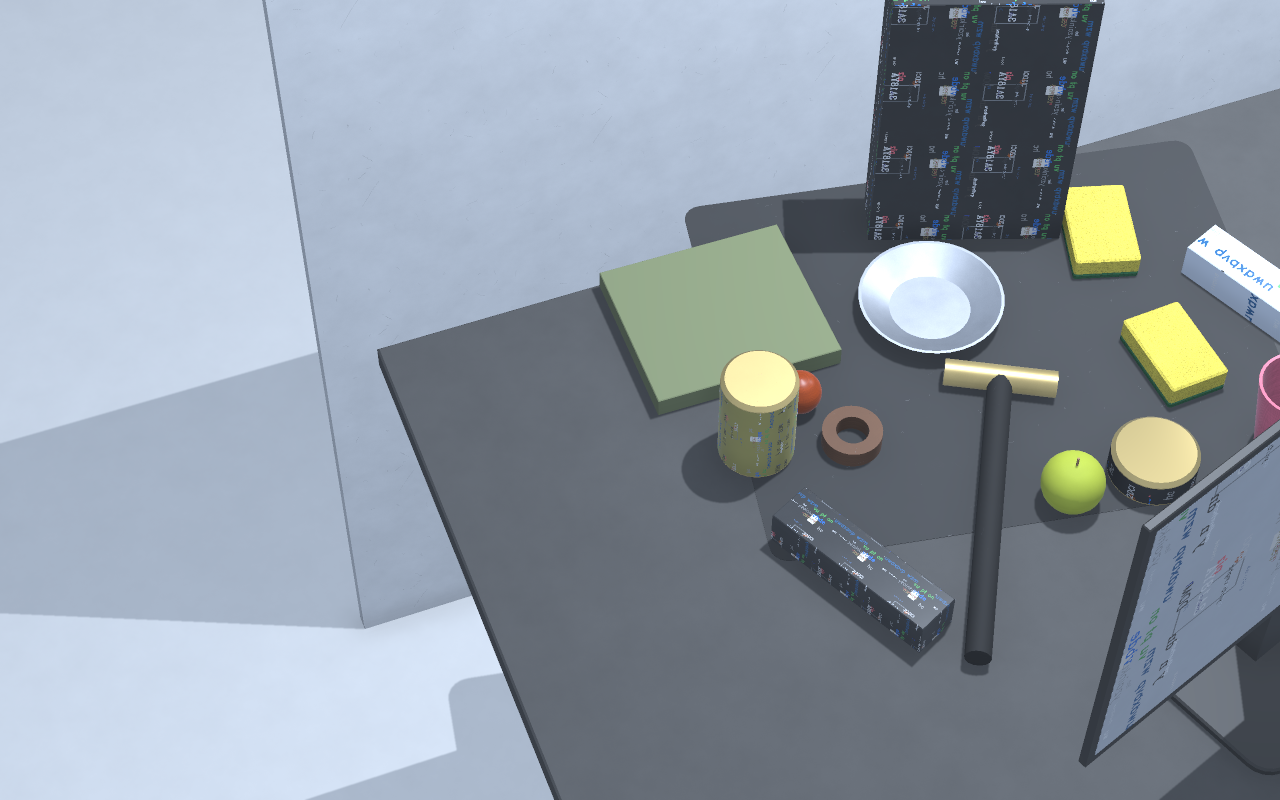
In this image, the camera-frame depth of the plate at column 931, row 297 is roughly 8.5 ft.
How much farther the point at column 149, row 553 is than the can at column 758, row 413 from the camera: 3.7 ft.
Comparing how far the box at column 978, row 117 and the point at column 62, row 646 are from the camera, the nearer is the box at column 978, row 117.
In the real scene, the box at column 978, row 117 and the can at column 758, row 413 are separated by 1.3 ft, point to point.
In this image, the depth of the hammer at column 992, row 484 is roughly 8.0 ft.
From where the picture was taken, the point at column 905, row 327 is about 8.5 ft away.
